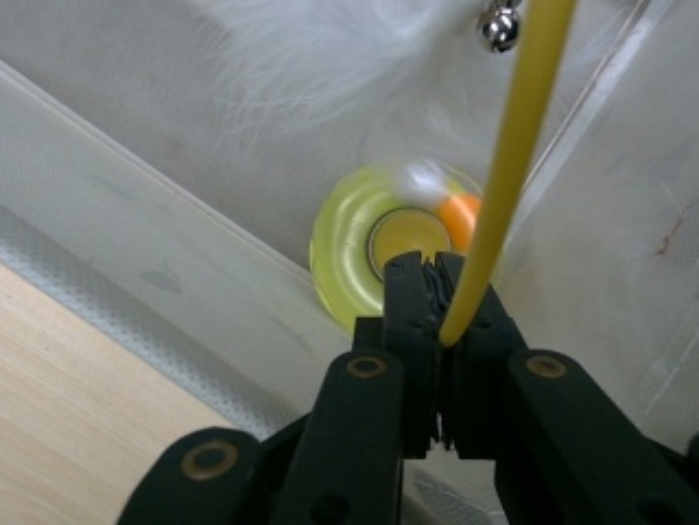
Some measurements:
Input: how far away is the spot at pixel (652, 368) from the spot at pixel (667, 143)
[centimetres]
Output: Around 9.3 cm.
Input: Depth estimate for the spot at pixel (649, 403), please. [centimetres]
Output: Roughly 9.9 cm.
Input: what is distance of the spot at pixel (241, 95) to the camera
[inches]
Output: I'd estimate 10.5 in.
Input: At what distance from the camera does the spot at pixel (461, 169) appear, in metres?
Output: I'd estimate 0.261 m.
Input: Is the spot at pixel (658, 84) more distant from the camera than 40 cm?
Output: no
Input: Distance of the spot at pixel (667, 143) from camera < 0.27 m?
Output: yes
